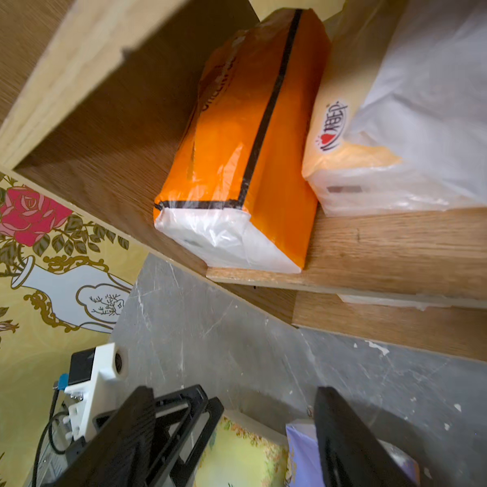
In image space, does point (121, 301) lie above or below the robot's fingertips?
Above.
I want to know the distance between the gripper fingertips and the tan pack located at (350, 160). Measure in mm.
Around 109 mm.
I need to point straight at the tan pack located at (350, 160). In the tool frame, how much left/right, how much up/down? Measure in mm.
56 mm to the right and 64 mm up.
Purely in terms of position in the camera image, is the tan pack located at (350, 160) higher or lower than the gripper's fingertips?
Higher.
